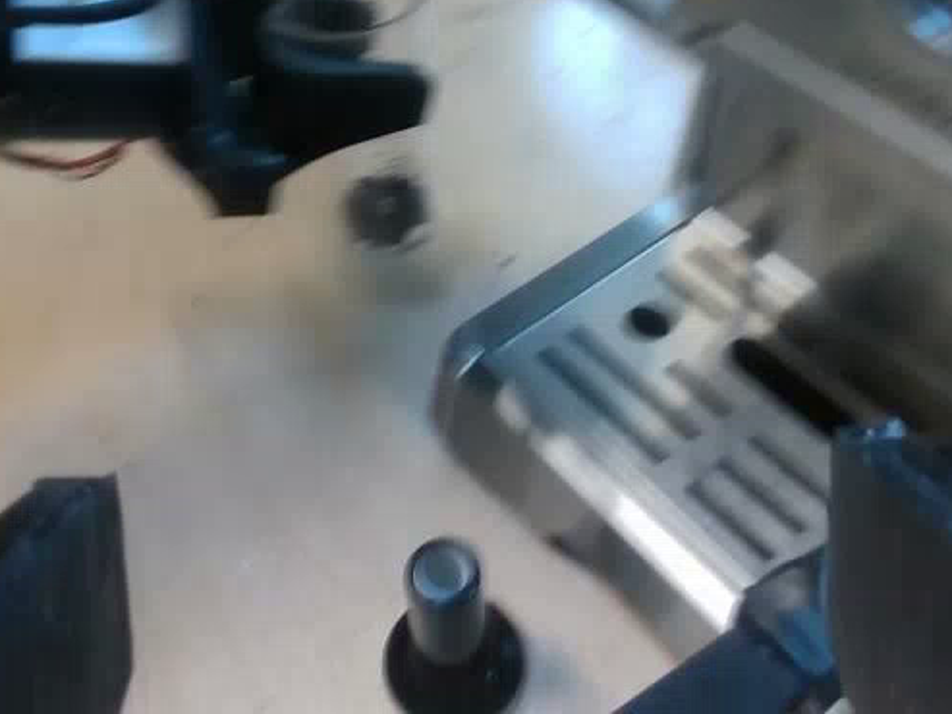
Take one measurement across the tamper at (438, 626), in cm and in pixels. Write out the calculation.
Physical size ~ 4.1 cm
Edges: (394, 626), (510, 626)
Size in the image = 510 - 394 = 116 px
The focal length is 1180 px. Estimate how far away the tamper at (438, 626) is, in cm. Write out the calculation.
Depth = focal length * physical size / size in the image = 1180 * 4.1 / 116 = 41.7 cm
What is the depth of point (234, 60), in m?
0.407
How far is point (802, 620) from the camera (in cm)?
25.5
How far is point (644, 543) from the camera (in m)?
0.398
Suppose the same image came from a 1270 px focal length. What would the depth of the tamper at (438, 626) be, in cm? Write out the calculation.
Depth = focal length * physical size / size in the image = 1270 * 4.1 / 116 = 44.9 cm
